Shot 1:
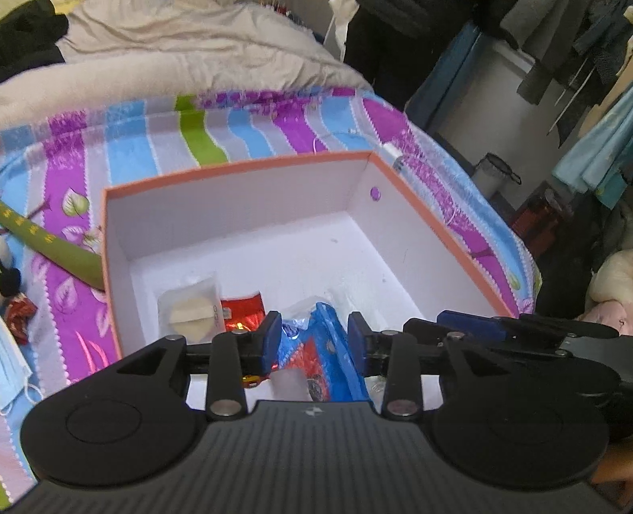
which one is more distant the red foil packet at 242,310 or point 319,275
Point 319,275.
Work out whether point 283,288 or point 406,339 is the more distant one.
Point 283,288.
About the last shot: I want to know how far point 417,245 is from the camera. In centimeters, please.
31.3 cm.
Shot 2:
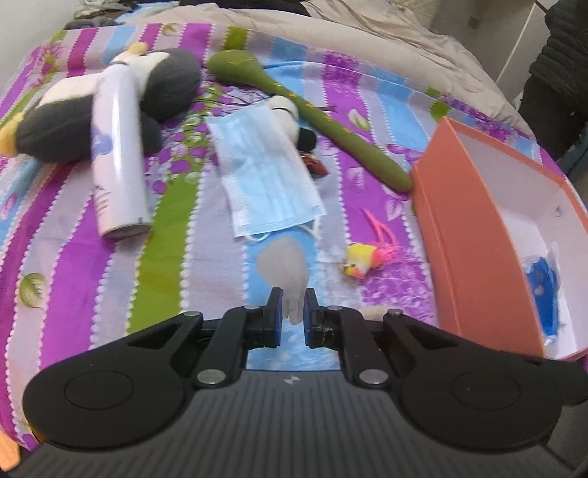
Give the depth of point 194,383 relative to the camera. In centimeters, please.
5.4 cm.
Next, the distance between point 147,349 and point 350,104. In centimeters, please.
52.0 cm.
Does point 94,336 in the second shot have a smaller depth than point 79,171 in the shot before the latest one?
Yes.
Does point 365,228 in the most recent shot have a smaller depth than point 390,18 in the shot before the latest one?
Yes.
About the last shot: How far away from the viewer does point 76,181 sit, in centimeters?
28.4 cm.
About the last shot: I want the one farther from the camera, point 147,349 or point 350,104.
Point 350,104.
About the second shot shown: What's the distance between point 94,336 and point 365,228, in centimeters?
31.7 cm.
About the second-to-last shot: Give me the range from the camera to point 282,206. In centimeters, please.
34.7 cm.
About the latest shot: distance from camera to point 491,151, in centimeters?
32.1 cm.
